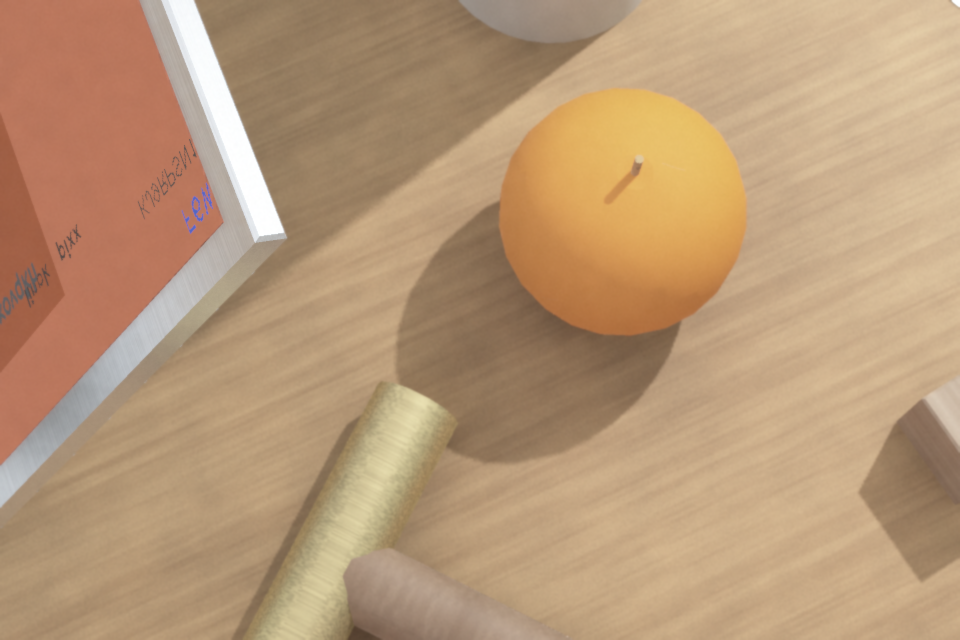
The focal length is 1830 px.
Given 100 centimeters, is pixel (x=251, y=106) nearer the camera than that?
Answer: yes
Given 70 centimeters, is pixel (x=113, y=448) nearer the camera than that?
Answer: yes
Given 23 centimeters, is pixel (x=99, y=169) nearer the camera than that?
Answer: no
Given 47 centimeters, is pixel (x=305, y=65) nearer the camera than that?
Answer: no
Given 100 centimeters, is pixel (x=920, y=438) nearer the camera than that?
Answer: yes
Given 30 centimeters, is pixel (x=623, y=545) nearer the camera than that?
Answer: no
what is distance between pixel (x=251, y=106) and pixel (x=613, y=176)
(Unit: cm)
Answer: 13.7 centimeters
